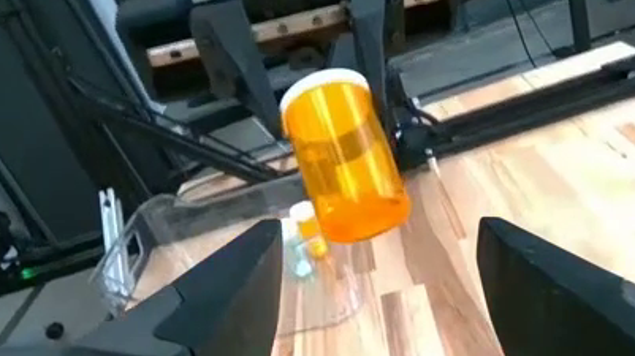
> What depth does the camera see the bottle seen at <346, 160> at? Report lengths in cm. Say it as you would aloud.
twenty centimetres
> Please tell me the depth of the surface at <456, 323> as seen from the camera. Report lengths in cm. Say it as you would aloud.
forty-four centimetres
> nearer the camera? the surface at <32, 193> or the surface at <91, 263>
the surface at <91, 263>
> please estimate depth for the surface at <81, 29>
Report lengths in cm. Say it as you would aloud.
three hundred fourteen centimetres
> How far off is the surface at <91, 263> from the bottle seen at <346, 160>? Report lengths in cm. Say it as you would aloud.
sixty-nine centimetres
